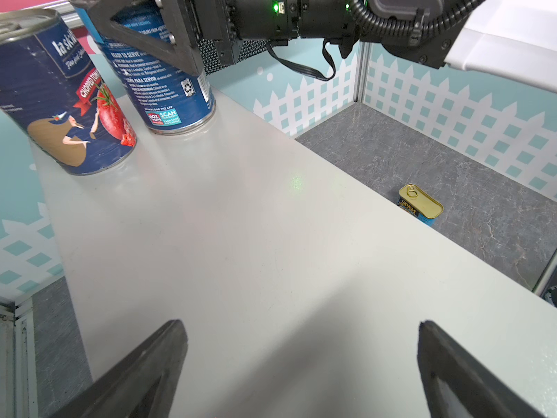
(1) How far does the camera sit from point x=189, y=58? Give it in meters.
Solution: 0.192 meters
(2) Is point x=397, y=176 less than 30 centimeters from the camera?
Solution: No
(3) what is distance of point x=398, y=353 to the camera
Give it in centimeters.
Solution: 12.2 centimeters
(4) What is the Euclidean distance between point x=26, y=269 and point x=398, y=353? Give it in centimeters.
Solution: 79.8 centimeters
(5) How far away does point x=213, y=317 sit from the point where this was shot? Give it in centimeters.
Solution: 14.8 centimeters
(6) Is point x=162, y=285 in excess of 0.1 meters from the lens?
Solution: Yes
